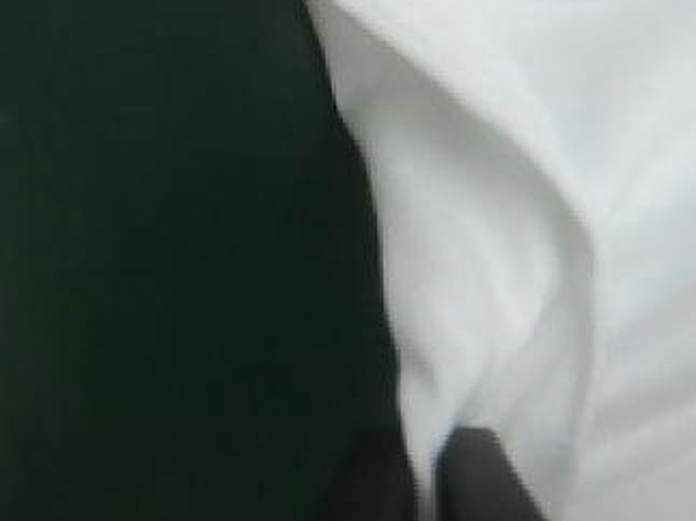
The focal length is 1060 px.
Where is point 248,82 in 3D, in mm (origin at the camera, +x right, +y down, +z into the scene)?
(-15, -27, 164)

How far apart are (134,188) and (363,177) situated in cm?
3.5

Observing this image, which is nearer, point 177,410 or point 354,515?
point 354,515

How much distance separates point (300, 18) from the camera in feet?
0.53

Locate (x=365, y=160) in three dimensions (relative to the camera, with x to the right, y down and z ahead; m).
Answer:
(0.003, -0.016, 0.168)

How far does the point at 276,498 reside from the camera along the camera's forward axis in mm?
185

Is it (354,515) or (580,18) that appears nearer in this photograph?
(354,515)

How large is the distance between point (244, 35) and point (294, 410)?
6.2 cm

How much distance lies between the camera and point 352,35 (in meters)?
0.16

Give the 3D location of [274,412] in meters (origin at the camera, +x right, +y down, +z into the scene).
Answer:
(-0.012, 0.025, 0.180)

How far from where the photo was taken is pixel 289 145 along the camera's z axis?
0.17 metres

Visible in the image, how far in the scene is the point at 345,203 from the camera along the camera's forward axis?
0.560ft

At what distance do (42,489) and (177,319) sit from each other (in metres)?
0.04

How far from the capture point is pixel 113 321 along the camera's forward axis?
173mm

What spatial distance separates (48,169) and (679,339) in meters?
0.11

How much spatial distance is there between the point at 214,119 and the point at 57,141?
0.02 m

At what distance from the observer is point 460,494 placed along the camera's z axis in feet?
0.32

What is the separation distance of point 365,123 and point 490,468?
0.08m

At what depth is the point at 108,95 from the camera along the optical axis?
163 millimetres

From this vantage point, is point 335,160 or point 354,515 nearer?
point 354,515

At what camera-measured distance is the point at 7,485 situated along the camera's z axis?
0.588 feet
